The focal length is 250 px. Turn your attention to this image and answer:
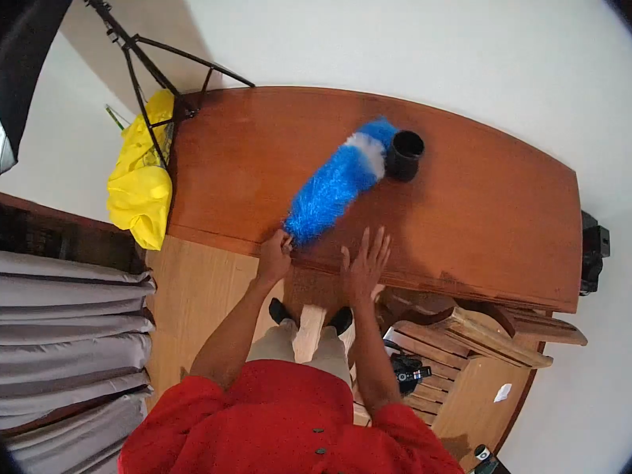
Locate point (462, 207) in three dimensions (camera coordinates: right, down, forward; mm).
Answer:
(403, -84, 585)

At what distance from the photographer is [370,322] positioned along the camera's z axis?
50.2 cm

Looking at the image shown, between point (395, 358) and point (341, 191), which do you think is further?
point (395, 358)

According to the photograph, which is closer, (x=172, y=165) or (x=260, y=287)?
(x=260, y=287)

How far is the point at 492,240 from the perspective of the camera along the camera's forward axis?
0.568m

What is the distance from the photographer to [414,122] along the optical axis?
2.095ft

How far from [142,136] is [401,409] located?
104.9 cm

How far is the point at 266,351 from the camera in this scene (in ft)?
2.236

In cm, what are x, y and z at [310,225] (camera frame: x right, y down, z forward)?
(-1.4, -2.9, 59.2)

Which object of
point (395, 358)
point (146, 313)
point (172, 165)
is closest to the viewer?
point (172, 165)

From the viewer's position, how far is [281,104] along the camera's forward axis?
2.415 ft

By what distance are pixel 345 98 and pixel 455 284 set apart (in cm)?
66.8

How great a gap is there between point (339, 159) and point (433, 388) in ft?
3.079

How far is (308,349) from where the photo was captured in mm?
1302

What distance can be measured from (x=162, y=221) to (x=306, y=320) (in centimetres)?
95.8

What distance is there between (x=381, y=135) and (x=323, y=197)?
0.761 feet

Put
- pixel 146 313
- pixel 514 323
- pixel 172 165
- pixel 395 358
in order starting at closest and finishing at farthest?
pixel 514 323 < pixel 172 165 < pixel 395 358 < pixel 146 313

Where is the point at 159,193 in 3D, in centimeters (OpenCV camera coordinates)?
(-50.1, -14.4, 65.5)

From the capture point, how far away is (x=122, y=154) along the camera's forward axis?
62.2cm

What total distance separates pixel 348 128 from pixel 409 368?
2.981 ft

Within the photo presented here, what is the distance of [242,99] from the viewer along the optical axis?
0.753 m

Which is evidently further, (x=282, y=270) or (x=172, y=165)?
(x=172, y=165)

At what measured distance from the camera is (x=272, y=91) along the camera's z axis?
2.410ft
